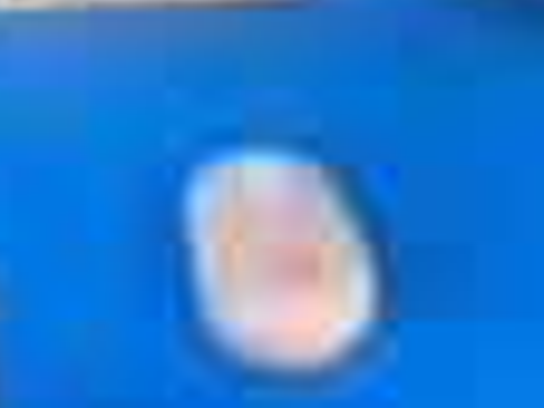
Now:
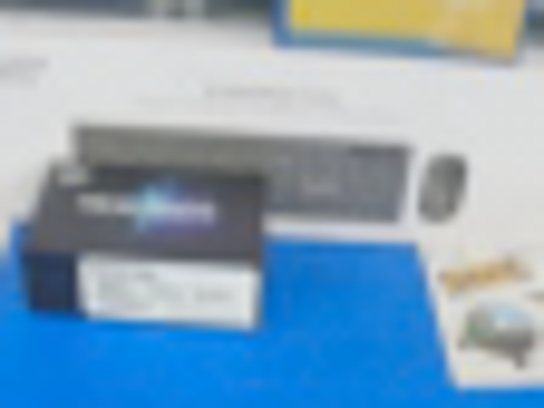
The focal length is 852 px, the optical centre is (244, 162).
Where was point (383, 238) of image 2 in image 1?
out of view
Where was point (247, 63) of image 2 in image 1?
out of view
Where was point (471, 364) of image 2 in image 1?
out of view
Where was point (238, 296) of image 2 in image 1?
out of view
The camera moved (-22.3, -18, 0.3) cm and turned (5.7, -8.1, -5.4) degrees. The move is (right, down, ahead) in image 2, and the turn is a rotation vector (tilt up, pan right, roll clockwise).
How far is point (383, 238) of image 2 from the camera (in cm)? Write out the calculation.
Match in image 1: out of view, so can't triangulate
Depth by eye ≈ 58.6 cm
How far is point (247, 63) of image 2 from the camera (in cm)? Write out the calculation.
Match in image 1: out of view, so can't triangulate
Depth by eye ≈ 52.1 cm
